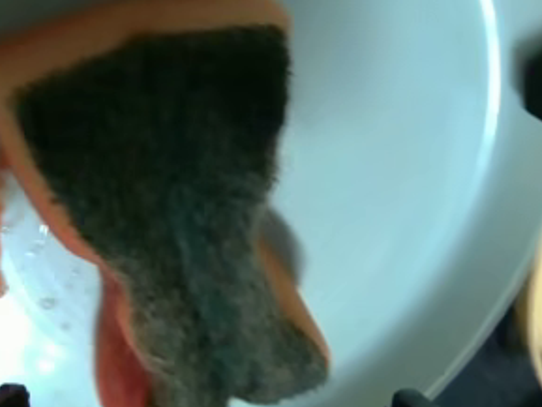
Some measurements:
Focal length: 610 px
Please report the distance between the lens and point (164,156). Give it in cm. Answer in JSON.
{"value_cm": 9.6}

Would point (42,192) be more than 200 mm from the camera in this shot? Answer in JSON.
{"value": false}

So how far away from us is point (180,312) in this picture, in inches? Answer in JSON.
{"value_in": 4.3}

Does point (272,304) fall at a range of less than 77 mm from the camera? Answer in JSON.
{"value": false}

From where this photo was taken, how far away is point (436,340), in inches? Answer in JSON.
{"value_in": 7.1}

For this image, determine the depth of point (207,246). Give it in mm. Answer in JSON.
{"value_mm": 106}

